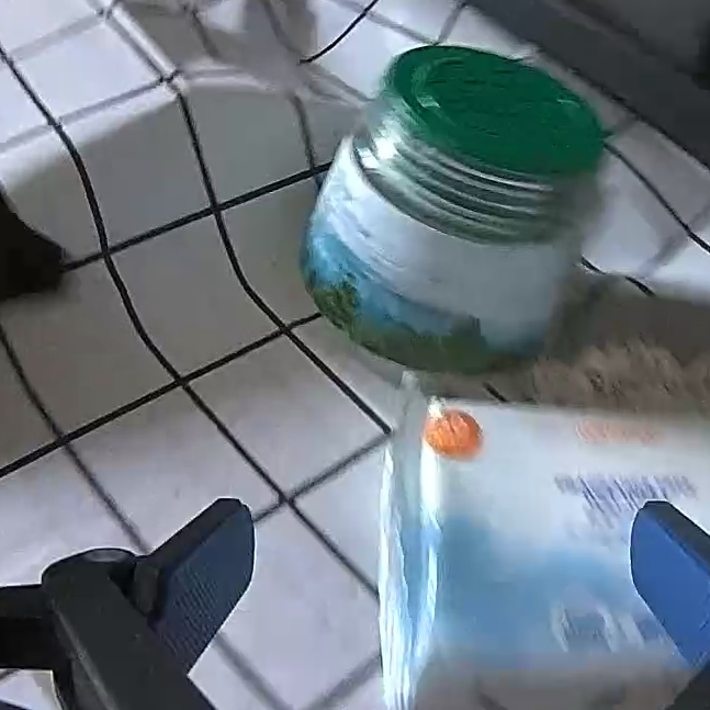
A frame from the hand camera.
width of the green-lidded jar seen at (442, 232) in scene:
7 centimetres
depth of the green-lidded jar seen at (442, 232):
21 centimetres
